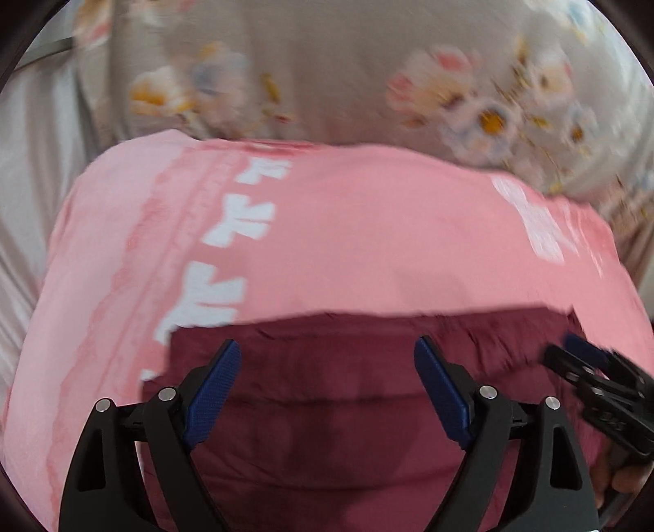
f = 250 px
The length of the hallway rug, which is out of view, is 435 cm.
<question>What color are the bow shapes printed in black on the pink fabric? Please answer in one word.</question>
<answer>White</answer>
<question>Check if point (159, 331) is closer to camera than point (517, 242).</question>
<answer>yes</answer>
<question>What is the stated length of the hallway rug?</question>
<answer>It is 435 cm.</answer>
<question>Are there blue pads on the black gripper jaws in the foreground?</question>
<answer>Yes, the black gripper jaws have blue pads.</answer>
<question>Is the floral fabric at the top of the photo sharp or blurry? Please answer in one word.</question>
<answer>Blurry</answer>
<question>camera distance: point (533, 185) less than the spot at (368, 246)?</question>
<answer>no</answer>
<question>How far is point (533, 185) away from point (381, 224), in cm?</question>
<answer>56.4</answer>
